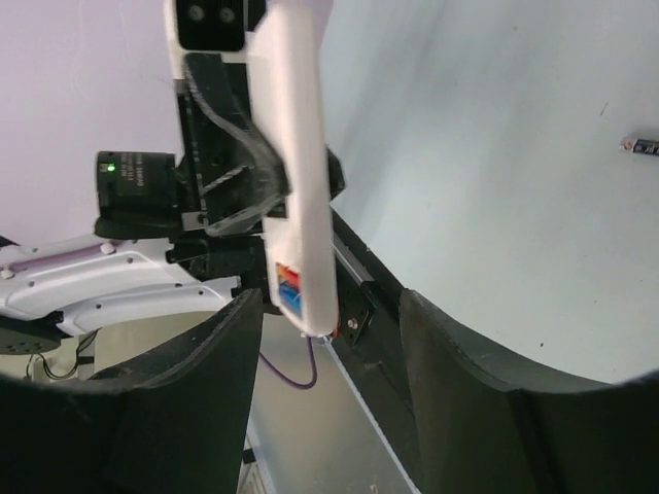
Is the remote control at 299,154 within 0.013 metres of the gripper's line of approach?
no
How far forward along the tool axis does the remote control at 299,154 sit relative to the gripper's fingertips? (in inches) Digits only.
1.8
